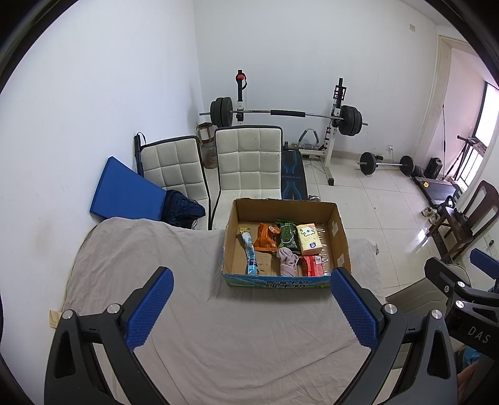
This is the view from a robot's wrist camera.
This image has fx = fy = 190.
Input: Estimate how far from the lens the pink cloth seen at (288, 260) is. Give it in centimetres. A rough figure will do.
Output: 50
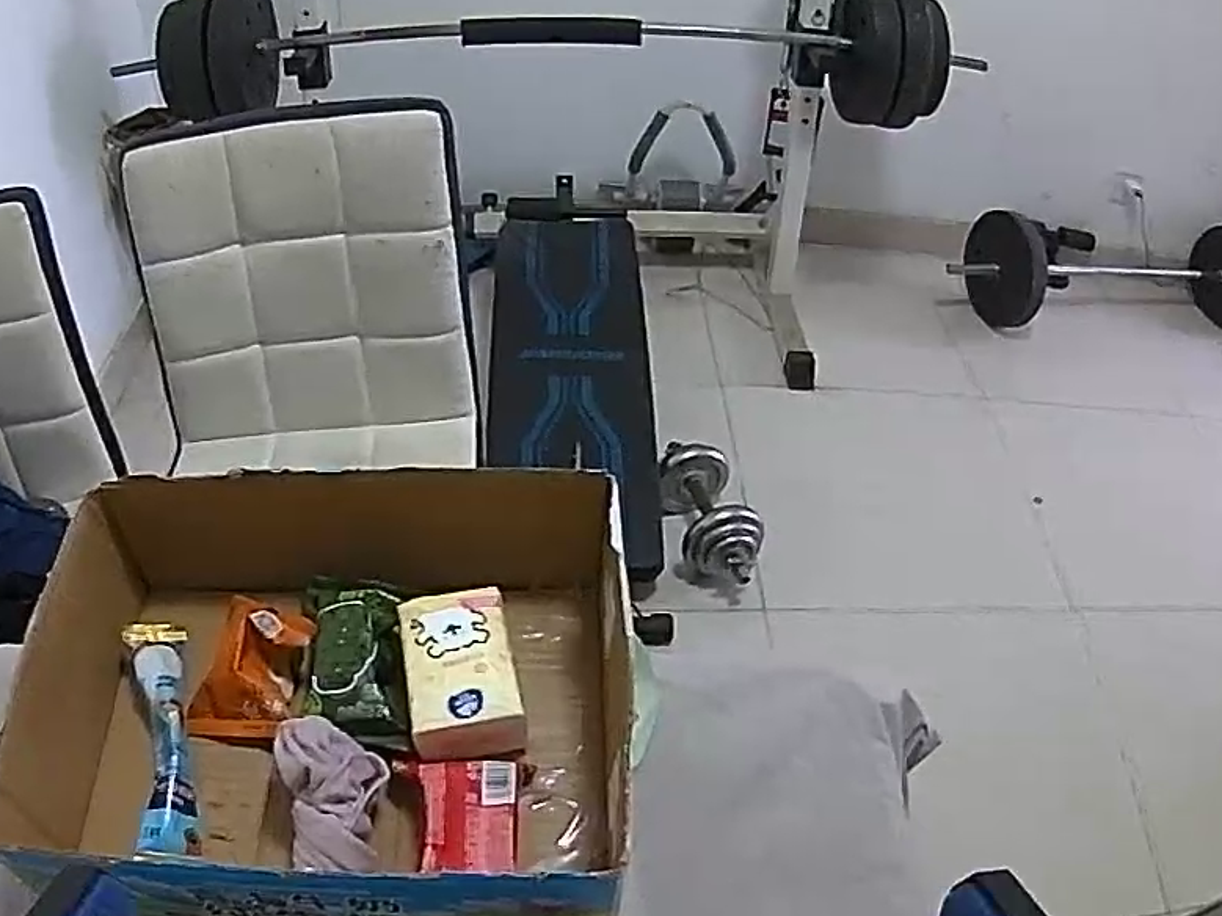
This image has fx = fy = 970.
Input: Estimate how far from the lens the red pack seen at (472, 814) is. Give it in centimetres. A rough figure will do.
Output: 51
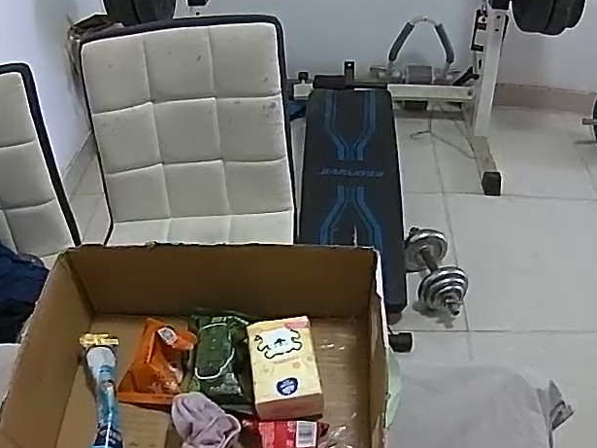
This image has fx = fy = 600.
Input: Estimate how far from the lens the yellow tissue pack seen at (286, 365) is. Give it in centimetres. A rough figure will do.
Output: 56
